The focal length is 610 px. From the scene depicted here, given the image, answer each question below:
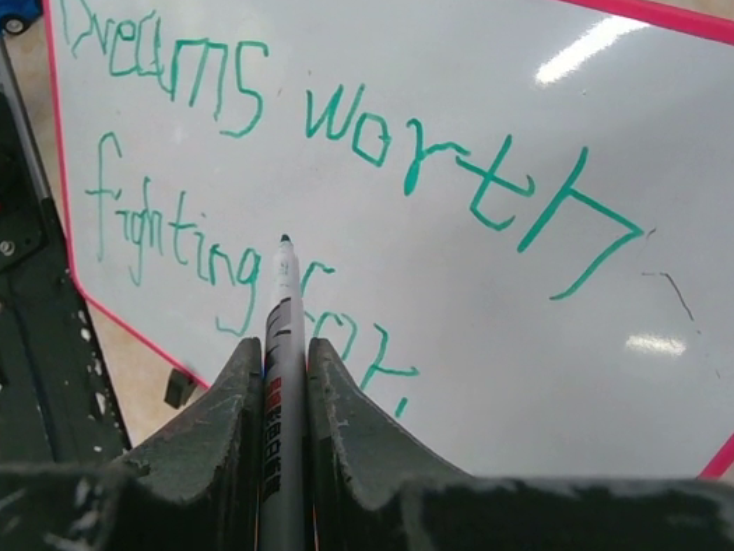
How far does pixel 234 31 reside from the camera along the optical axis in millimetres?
284

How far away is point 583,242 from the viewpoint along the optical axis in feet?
0.77

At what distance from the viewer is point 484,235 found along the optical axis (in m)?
0.26

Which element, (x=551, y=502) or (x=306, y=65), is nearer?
(x=551, y=502)

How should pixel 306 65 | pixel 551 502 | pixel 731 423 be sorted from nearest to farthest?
pixel 551 502 → pixel 731 423 → pixel 306 65

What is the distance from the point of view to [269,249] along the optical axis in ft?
1.09

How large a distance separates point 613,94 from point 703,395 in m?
0.12

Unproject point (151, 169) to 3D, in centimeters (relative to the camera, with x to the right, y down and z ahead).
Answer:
(-13.2, -6.5, 35.9)

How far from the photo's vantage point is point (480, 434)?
0.30m

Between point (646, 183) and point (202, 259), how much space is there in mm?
251

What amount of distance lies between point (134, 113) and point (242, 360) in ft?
0.92

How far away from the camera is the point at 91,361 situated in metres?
0.48

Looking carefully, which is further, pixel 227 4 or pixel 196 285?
pixel 196 285

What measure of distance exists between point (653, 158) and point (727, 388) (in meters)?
0.09

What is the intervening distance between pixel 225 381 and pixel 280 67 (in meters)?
0.21

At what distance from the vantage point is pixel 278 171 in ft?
1.00

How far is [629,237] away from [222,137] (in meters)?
0.20

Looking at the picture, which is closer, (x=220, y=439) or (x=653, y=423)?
(x=220, y=439)

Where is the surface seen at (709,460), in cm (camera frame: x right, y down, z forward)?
(12.9, 7.0, 24.3)

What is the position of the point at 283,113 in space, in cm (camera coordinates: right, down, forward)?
(-4.1, -7.8, 28.8)

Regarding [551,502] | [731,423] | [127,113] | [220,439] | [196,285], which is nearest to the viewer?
[551,502]

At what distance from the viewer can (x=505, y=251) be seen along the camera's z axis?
0.835 ft

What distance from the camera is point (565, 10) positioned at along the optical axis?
20.7 cm
